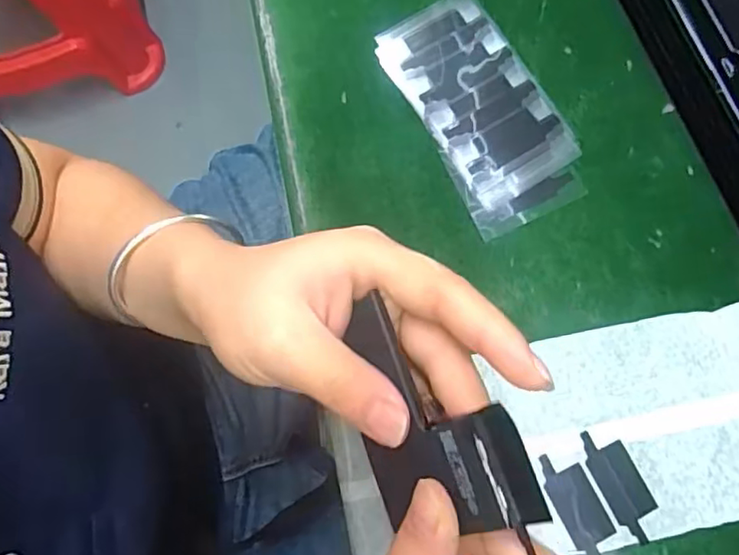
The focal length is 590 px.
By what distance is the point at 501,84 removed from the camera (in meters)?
0.288

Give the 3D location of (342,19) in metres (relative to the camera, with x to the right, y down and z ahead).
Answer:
(-0.013, -0.133, 0.304)

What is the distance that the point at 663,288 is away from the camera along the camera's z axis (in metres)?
0.266

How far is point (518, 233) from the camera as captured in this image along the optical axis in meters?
0.277

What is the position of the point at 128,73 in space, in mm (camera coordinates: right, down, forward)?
(-429, -368, 1095)

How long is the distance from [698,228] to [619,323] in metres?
0.062

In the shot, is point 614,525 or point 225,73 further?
point 225,73

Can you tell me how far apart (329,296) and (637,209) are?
0.167 metres

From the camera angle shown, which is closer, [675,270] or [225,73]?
[675,270]

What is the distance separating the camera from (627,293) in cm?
26.7

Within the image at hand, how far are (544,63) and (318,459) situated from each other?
0.412 meters

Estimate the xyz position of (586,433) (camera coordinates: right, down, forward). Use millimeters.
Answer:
(97, 69, 258)

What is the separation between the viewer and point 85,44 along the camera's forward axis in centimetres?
101.9

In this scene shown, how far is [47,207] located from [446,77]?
0.696 ft

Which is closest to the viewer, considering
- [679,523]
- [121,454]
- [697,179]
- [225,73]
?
[679,523]

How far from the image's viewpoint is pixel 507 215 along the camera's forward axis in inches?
11.02

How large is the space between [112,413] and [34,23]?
3.814 ft

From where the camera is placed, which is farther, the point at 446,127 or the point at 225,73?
the point at 225,73

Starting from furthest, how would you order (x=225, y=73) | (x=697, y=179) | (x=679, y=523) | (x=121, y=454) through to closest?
(x=225, y=73), (x=121, y=454), (x=697, y=179), (x=679, y=523)

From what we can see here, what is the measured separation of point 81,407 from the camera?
11.23 inches

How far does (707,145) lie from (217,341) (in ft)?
0.754

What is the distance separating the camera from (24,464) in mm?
257

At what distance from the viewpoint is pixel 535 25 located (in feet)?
0.969
